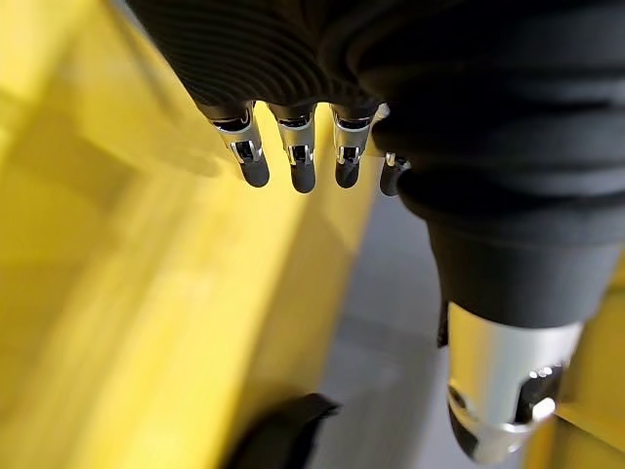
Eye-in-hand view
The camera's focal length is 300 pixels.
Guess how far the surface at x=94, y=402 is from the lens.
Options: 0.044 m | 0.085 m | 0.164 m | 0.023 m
0.164 m

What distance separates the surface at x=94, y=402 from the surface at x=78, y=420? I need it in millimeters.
10 mm

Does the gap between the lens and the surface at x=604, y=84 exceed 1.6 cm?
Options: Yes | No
Yes

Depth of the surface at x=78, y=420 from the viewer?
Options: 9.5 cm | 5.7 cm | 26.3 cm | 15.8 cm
15.8 cm

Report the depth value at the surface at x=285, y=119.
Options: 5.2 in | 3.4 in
5.2 in

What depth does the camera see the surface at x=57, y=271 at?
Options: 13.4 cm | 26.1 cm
13.4 cm

